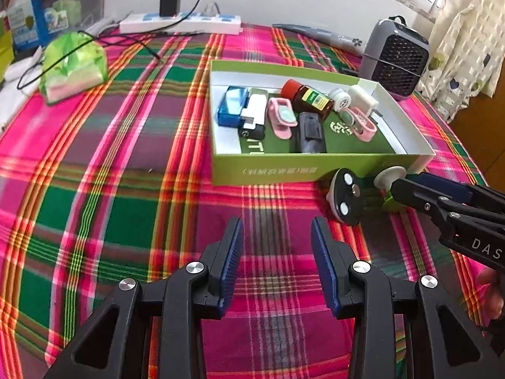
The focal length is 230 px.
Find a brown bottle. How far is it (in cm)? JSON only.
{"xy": [306, 98], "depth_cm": 23.6}
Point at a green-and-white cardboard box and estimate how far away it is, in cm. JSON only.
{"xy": [231, 166], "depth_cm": 15.7}
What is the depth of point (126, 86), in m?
0.228
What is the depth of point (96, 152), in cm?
16.1
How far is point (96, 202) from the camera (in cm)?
13.4
